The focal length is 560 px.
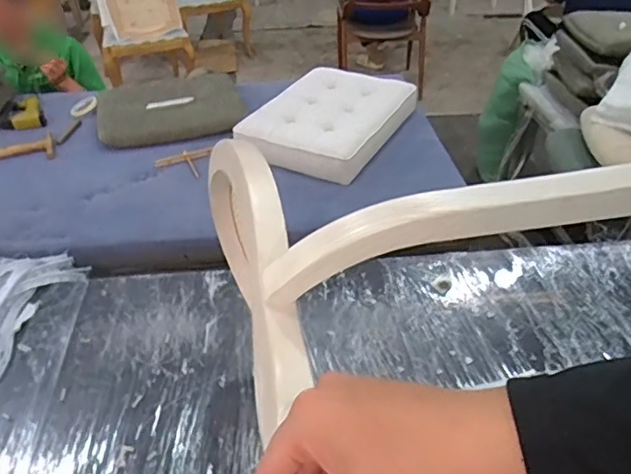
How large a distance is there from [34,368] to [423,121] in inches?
52.20

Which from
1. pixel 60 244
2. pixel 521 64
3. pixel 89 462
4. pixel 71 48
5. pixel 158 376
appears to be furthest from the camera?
pixel 521 64

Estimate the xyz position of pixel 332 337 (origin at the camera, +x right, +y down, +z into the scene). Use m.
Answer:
(0.034, 0.198, 1.092)

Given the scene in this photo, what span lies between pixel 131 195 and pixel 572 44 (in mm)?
1796

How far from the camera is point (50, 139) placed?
67.63 inches

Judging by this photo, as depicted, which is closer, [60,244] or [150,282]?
[150,282]

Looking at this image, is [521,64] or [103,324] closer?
[103,324]

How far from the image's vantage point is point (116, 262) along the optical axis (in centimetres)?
142.4

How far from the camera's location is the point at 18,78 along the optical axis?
233.7 cm

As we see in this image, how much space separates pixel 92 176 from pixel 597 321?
136.0cm

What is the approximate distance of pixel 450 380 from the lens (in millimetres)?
1002

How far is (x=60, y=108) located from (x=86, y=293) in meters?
1.074

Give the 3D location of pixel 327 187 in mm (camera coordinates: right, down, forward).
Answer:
(33, -139, 1542)

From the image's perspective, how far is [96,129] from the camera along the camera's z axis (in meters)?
1.742

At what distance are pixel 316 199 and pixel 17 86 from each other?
1.617 metres

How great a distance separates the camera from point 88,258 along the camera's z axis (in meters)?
1.406

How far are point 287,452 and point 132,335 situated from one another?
34.27 inches

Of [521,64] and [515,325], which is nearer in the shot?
[515,325]

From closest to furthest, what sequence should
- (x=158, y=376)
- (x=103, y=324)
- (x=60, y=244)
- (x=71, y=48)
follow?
(x=158, y=376), (x=103, y=324), (x=60, y=244), (x=71, y=48)

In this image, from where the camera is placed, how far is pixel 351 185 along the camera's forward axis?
1549mm

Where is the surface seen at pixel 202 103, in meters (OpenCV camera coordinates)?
(-0.377, -0.442, 1.847)

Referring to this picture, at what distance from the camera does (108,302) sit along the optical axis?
117.1cm

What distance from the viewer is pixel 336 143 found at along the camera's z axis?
1.561 meters
